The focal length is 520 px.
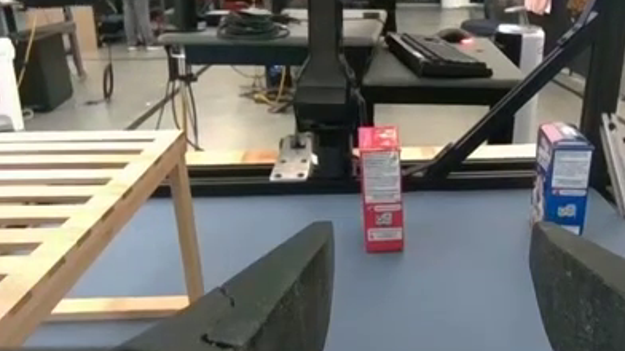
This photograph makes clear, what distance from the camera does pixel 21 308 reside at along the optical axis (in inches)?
9.09

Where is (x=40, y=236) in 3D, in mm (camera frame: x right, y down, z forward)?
(-133, 30, 278)

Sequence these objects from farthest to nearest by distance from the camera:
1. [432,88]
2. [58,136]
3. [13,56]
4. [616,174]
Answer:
[13,56]
[432,88]
[616,174]
[58,136]

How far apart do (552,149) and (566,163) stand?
21mm

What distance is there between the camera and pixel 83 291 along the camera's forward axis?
534mm

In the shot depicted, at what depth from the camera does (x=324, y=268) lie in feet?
0.309

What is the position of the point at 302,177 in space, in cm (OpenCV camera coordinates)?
(-1.1, 0.3, 70.7)

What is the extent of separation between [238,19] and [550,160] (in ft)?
2.751

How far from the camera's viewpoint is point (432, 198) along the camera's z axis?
0.669 metres

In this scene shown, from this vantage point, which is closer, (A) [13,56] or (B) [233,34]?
(B) [233,34]

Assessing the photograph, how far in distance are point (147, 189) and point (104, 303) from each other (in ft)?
0.617

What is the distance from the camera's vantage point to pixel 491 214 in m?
0.622

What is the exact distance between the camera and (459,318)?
0.451m

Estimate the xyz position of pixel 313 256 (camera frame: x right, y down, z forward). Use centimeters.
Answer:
(0.0, 1.3, 8.7)

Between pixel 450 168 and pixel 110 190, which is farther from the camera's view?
pixel 450 168

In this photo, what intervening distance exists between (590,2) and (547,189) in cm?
27.1

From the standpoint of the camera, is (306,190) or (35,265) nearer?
(35,265)

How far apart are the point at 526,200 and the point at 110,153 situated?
499 mm

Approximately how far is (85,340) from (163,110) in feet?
11.711

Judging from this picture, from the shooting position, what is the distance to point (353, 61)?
1.091 metres

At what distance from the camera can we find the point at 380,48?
134.0cm

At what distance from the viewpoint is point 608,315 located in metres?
0.070

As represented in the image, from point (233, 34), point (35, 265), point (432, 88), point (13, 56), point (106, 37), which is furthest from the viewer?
point (106, 37)
